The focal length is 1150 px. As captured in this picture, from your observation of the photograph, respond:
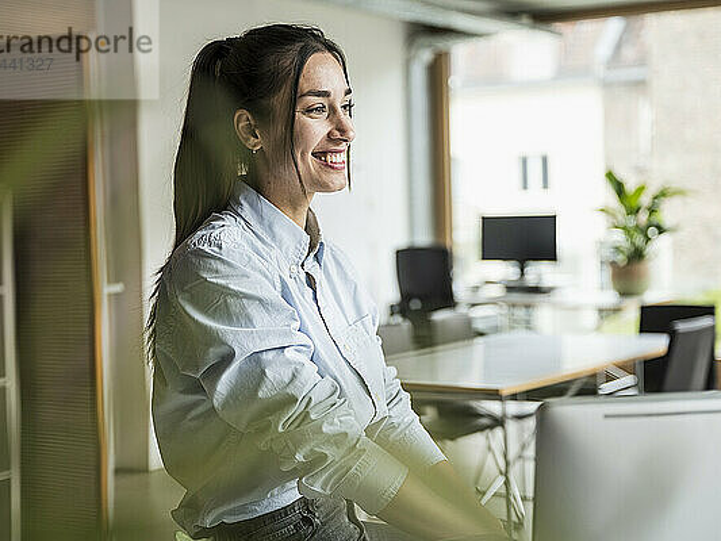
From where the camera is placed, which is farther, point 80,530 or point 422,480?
point 422,480

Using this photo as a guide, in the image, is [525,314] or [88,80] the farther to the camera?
[525,314]

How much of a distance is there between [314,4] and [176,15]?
1.23ft

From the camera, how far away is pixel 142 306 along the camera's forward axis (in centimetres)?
148

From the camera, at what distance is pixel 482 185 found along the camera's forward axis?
6.76 m

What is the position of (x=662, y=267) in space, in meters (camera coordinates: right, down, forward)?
(1.64, -0.02, 6.25)

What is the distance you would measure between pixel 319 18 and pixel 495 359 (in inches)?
50.7

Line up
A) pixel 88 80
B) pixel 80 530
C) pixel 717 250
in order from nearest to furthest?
pixel 80 530 → pixel 88 80 → pixel 717 250

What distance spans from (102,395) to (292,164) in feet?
5.21

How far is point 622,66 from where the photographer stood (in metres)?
6.47

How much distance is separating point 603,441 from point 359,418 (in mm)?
473

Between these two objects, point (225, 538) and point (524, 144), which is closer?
point (225, 538)

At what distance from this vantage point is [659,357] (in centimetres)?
382

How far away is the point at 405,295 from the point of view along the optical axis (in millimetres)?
5812

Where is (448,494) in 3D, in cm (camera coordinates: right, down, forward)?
(8, 21, 108)

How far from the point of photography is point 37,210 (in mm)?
2539

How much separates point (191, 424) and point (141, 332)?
43 cm

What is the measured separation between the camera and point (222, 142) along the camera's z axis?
120cm

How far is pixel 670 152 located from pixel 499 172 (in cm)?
98

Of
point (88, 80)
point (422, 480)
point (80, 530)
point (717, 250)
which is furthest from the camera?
point (717, 250)

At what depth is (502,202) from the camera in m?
6.64

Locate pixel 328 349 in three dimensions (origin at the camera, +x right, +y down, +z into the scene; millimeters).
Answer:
(-34, 82, 1188)

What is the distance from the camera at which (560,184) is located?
652cm
